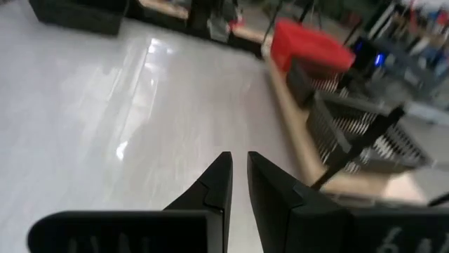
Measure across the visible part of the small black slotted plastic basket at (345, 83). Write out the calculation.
Real size ~ 15.1 cm
Edges: (286, 79), (364, 95)
Size in pixels = sqrt((364 - 286)**2 + (95 - 79)**2) = 80 px
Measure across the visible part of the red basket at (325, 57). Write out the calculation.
Real size ~ 16.2 cm
Edges: (273, 41), (349, 68)
Size in pixels = sqrt((349 - 273)**2 + (68 - 41)**2) = 81 px
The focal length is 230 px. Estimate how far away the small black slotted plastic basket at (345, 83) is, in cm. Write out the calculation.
Depth = focal length * real size / size in pixels = 230 * 15.1 / 80 = 43.4 cm
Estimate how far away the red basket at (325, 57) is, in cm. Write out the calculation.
Depth = focal length * real size / size in pixels = 230 * 16.2 / 81 = 46.0 cm
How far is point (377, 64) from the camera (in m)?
3.068
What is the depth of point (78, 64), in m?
0.359
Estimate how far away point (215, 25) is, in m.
0.557
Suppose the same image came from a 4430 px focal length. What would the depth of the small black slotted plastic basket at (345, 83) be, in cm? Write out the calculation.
Depth = focal length * real size / size in pixels = 4430 * 15.1 / 80 = 836.2 cm
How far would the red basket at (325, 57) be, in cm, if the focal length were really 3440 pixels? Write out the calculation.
Depth = focal length * real size / size in pixels = 3440 * 16.2 / 81 = 688.0 cm
